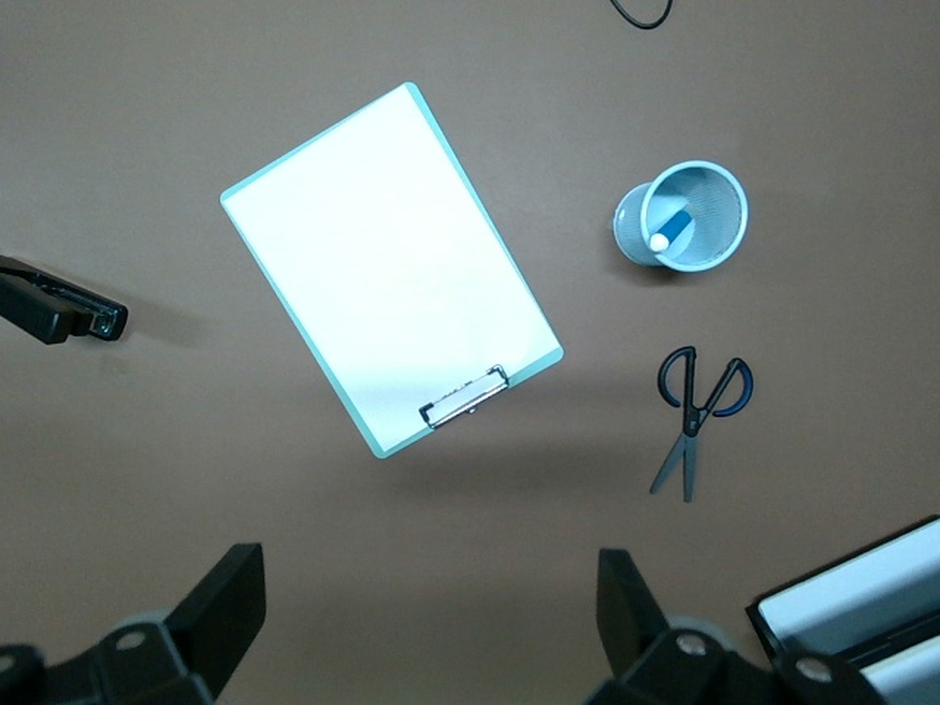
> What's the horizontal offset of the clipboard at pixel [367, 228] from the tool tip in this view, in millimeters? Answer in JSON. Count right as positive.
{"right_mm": -89}
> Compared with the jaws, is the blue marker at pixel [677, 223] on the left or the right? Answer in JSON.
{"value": "right"}
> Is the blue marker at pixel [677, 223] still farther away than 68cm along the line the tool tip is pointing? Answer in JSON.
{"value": false}
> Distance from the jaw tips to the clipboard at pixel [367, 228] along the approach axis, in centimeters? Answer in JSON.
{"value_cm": 41.5}
